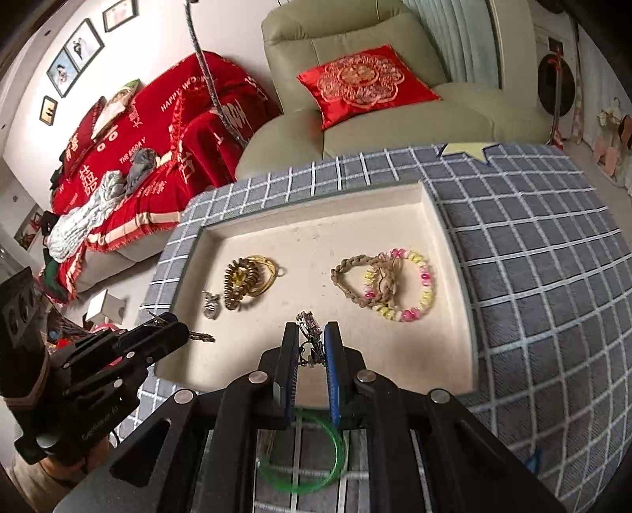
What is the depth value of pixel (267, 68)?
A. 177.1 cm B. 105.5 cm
B
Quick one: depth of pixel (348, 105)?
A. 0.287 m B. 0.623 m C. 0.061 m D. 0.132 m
B
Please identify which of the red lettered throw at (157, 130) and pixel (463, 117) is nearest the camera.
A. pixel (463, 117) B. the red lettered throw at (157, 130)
A
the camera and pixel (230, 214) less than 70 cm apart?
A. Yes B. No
A
